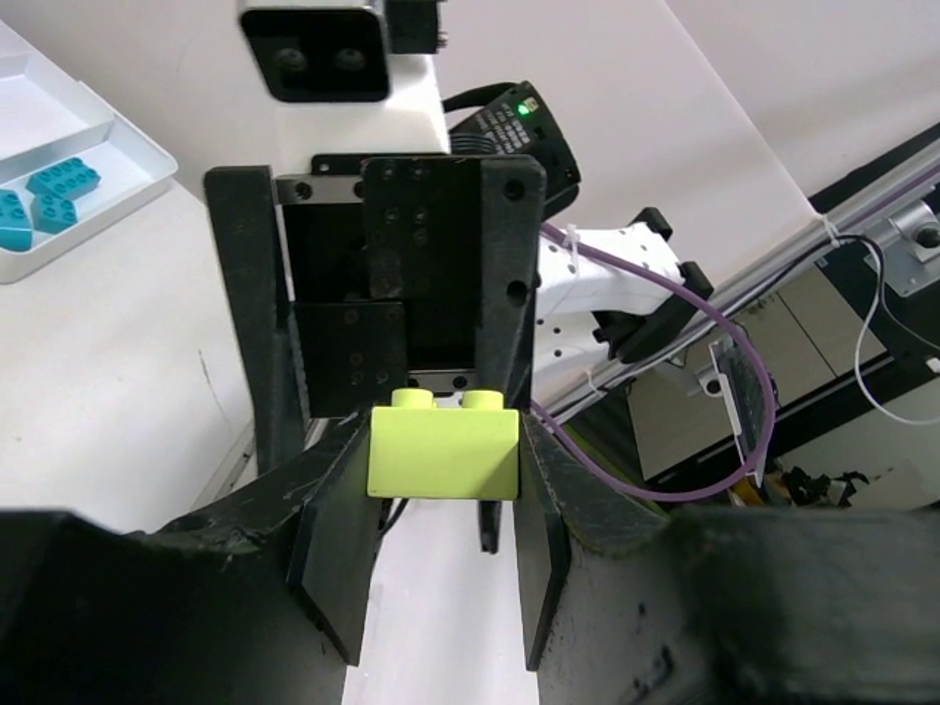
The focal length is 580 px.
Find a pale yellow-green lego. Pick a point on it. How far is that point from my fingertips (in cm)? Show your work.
Where the fingertips would meet: pixel (446, 422), depth ≈ 14.9 cm
Pale yellow-green lego: pixel (445, 451), depth ≈ 12.4 cm
Forward = object depth - fingertip depth = 12.4 - 14.9 = -2.5 cm
Right of the fingertips ≈ 0.1 cm
Down from the fingertips ≈ 0.3 cm
Straight-line distance = √(forward² + right² + down²) = √((-2.5)² + 0.1² + 0.3²) = 2.5 cm
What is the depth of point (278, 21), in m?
0.163
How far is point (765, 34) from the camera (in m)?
0.605
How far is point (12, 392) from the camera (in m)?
0.448
